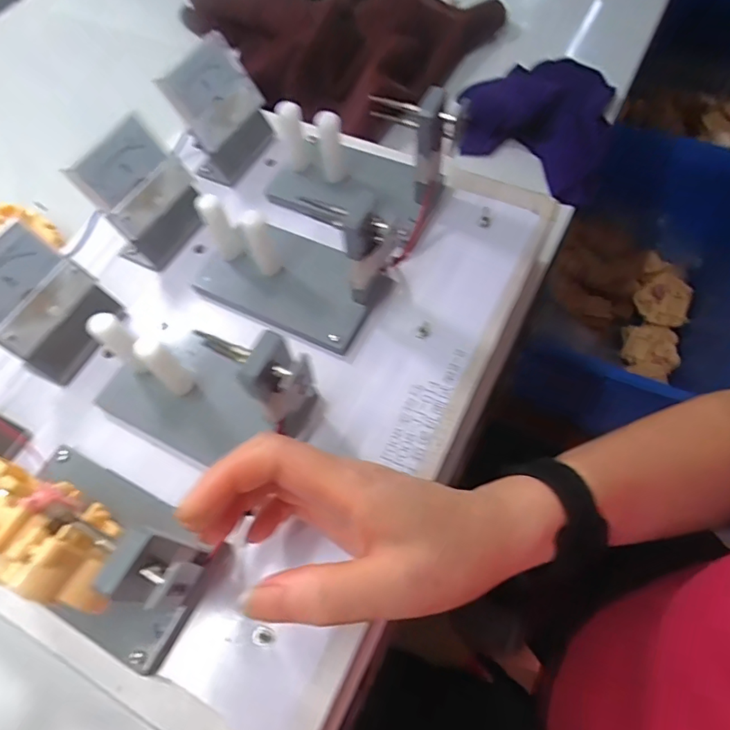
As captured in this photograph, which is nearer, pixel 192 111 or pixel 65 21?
pixel 192 111

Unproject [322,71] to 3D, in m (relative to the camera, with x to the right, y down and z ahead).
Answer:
(-0.044, -0.305, 0.515)

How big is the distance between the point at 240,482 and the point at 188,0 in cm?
65.7

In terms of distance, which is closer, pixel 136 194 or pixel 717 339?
pixel 136 194

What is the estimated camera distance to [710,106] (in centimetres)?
152.5

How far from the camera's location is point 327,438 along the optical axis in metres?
0.293

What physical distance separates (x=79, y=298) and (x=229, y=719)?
0.251 meters

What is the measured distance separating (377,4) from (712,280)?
0.858m

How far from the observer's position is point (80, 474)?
0.938ft

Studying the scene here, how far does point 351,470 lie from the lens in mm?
212

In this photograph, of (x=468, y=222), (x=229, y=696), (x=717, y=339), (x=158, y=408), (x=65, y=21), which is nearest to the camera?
(x=229, y=696)

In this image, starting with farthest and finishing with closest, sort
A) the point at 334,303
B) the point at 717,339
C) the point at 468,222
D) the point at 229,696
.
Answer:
the point at 717,339 → the point at 468,222 → the point at 334,303 → the point at 229,696

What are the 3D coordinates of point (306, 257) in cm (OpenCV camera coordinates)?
(-4.1, -7.5, 34.7)

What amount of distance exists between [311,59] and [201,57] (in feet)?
0.612

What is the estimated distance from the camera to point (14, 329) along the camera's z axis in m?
0.289

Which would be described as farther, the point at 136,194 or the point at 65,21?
the point at 65,21

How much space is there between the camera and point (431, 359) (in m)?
0.316

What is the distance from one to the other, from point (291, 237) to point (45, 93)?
1.565ft

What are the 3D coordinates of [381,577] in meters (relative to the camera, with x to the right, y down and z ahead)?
(0.006, 0.083, 0.193)

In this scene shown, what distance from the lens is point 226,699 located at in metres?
0.237

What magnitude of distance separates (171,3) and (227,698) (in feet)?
2.435

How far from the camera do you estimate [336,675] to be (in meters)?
0.239

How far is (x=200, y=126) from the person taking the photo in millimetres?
360
